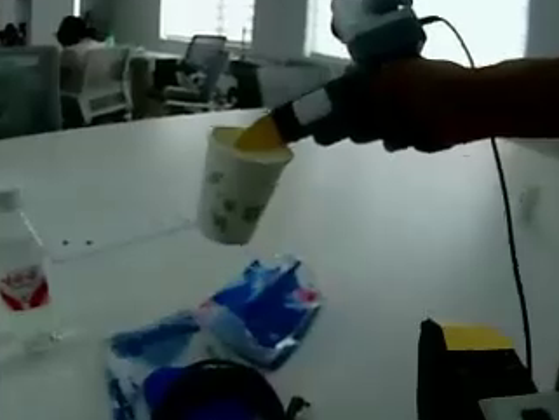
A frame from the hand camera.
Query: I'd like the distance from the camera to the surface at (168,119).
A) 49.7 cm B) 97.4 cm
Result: B
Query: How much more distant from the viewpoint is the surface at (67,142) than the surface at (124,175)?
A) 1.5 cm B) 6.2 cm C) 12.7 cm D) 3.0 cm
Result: C
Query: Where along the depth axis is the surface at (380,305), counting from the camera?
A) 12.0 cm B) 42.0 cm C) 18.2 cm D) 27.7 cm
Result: B
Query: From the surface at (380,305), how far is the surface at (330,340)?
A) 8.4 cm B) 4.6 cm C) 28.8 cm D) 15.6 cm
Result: A
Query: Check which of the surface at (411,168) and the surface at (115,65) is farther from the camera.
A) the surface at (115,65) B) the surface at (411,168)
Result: A
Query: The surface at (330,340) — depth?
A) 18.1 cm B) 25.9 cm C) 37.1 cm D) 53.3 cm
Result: C
